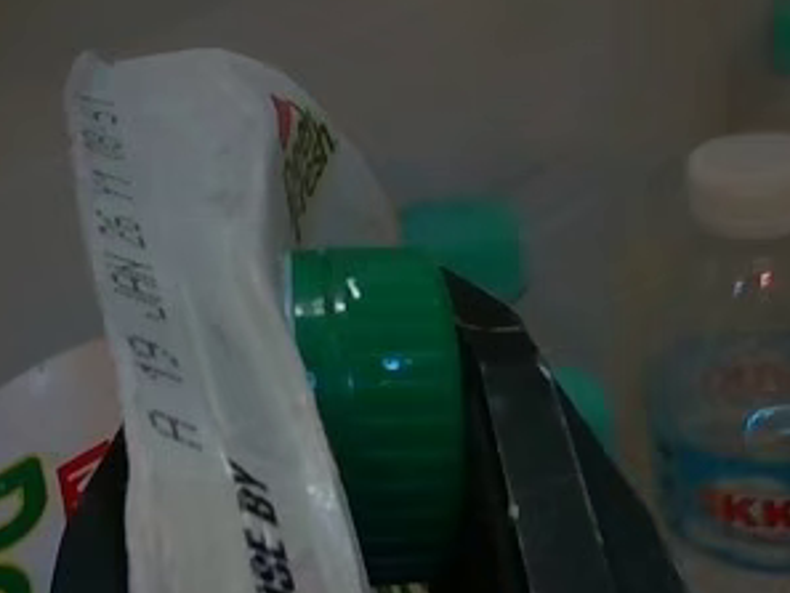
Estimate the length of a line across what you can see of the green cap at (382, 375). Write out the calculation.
Physical size ≈ 2.6 cm
Edge pixels: (363, 248), (414, 581)
Apparent size = sqrt((414 - 363)^2 + (581 - 248)^2) = 337 px
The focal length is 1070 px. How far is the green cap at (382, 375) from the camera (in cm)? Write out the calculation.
Distance from the camera = focal length * physical size / apparent size = 1070 * 2.6 / 337 = 8.3 cm
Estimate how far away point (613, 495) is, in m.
0.071
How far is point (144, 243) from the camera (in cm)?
7.9
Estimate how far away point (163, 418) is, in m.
0.067
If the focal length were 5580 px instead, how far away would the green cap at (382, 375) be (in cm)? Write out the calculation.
Distance from the camera = focal length * physical size / apparent size = 5580 * 2.6 / 337 = 43.1 cm
